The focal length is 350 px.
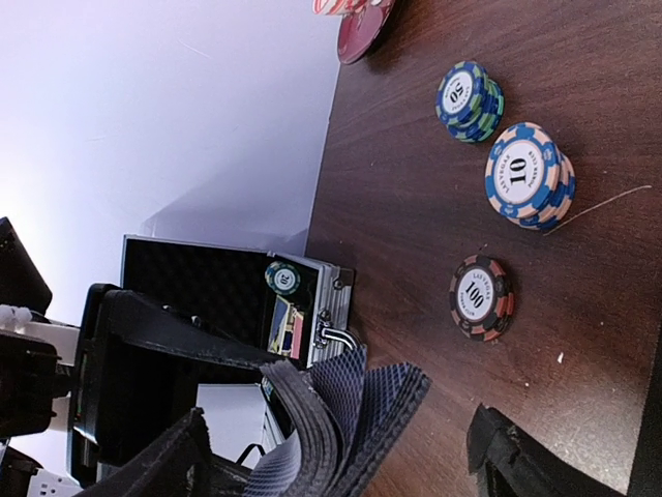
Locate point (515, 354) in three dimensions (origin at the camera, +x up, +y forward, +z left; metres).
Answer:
(-0.050, 0.143, -0.083)

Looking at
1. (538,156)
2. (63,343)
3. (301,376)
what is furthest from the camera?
(63,343)

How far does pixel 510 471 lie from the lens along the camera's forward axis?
0.07 meters

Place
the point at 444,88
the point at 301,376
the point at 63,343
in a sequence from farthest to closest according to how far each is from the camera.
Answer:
the point at 444,88
the point at 63,343
the point at 301,376

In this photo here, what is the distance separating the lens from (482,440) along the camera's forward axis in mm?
86

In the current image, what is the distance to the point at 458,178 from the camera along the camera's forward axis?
19.8 cm

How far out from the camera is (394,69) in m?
0.29

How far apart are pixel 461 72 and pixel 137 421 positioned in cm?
24.5

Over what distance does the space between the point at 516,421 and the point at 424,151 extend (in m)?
0.18

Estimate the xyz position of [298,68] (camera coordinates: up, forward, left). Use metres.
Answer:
(0.264, 0.477, 0.057)

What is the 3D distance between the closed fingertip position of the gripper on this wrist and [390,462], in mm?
165

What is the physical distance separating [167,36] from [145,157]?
0.18m

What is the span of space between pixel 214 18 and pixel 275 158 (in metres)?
0.24

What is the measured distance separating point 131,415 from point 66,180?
0.42m

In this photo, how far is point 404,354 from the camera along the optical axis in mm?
227

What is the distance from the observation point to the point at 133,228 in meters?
0.43

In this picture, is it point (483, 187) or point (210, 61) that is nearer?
point (483, 187)

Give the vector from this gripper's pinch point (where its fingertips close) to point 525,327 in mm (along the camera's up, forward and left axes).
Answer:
(17, 49, -85)

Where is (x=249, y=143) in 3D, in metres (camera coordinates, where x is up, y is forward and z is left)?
(0.145, 0.472, 0.122)

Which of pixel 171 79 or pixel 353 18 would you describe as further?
pixel 171 79

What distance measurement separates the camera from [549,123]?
5.42 inches

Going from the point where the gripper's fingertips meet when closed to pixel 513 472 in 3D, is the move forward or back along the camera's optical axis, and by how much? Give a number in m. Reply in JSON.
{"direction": "back", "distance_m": 0.027}

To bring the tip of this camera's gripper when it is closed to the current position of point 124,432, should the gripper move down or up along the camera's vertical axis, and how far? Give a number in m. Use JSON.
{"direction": "down", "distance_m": 0.027}

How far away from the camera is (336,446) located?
0.08 meters

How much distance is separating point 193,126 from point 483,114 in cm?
40.0

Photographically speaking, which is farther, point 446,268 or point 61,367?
point 446,268

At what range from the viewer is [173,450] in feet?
0.23
